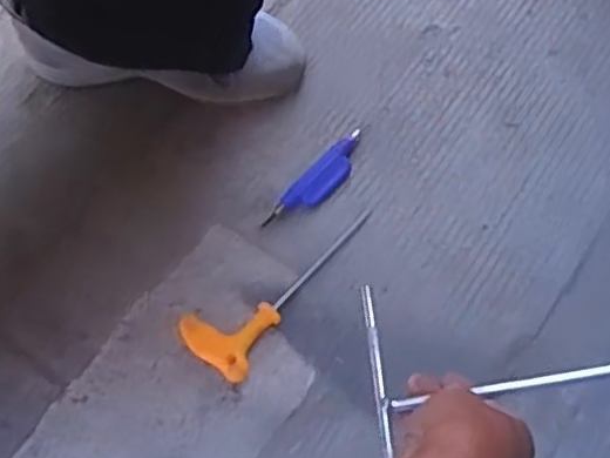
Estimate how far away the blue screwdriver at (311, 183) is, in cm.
62.9
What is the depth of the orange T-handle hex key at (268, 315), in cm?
59.8
